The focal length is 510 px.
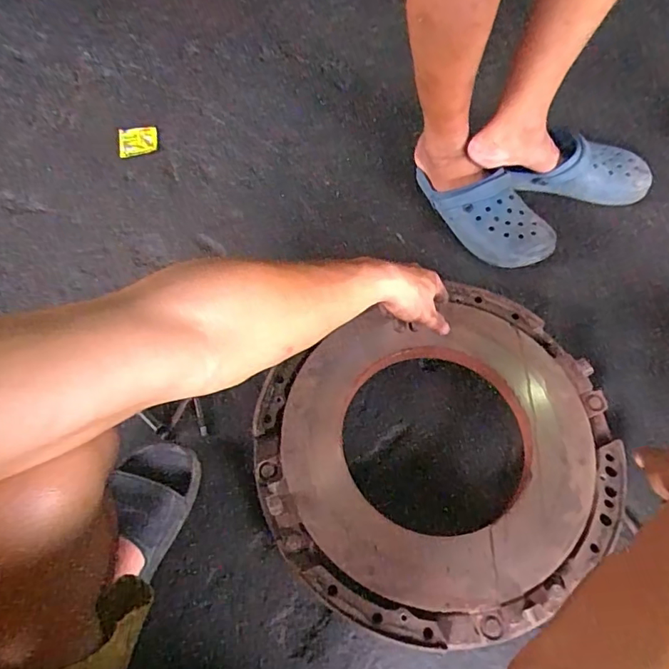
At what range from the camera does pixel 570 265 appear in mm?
828

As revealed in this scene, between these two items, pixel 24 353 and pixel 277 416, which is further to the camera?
pixel 277 416

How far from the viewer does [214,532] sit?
65.5 cm

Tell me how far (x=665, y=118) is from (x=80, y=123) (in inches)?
44.50

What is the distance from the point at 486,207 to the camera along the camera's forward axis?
0.80m

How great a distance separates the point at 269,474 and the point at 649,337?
0.61 metres

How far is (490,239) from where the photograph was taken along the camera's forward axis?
80.4 cm

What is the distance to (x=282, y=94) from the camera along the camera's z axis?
36.38 inches

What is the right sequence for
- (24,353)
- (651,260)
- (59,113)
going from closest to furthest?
1. (24,353)
2. (651,260)
3. (59,113)

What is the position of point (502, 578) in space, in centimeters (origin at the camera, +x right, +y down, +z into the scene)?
(19.0, 27.6, 57.3)

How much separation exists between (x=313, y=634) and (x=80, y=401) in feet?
1.63

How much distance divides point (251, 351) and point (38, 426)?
0.14m

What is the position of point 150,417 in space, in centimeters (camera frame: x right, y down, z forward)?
(-25.4, 11.5, 70.1)

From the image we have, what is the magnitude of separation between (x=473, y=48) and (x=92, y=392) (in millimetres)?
609

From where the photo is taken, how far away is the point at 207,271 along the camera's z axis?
0.32 m

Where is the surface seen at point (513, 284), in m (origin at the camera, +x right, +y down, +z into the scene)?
(0.288, -0.080, 0.817)

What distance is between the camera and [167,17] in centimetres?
106.2

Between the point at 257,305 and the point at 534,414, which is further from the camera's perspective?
the point at 534,414

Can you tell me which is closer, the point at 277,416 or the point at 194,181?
the point at 277,416

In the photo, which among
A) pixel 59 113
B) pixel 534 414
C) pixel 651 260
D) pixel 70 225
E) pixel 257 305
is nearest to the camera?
pixel 257 305

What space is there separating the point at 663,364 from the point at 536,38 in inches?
19.81

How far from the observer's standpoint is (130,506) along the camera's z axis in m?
0.60

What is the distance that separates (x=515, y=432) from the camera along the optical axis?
2.219 ft
